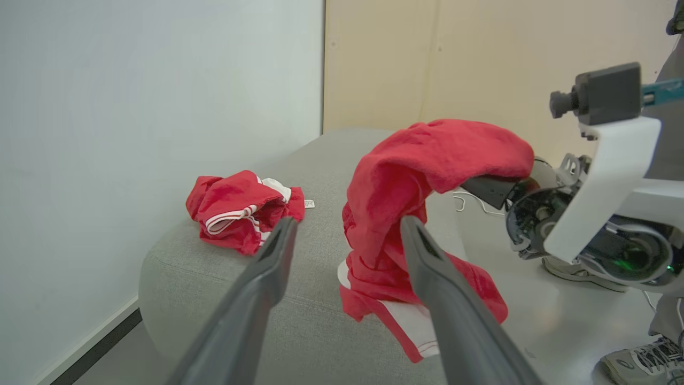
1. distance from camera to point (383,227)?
7.5 inches
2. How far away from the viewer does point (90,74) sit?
17.9 inches
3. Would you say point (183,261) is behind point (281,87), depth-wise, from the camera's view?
No
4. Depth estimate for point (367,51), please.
50.5 inches
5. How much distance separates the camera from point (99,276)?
21.2 inches
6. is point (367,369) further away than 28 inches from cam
No
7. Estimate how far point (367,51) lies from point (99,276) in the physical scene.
53.2 inches
